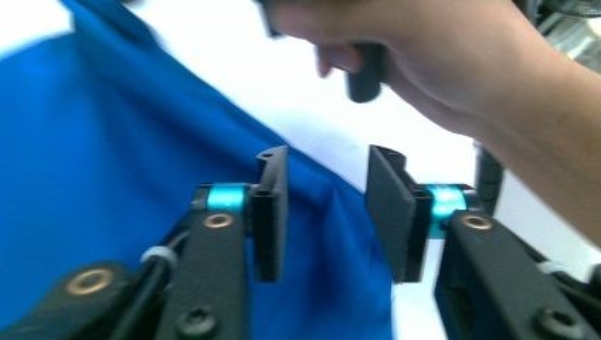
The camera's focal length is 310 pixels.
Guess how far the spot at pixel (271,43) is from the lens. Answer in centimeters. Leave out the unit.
25
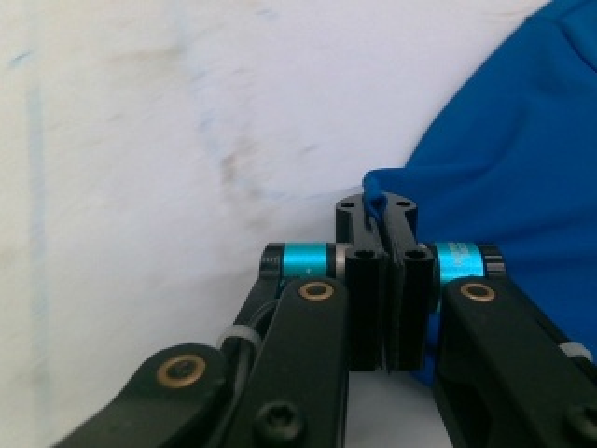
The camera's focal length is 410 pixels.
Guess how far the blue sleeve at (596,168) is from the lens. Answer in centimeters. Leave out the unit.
12
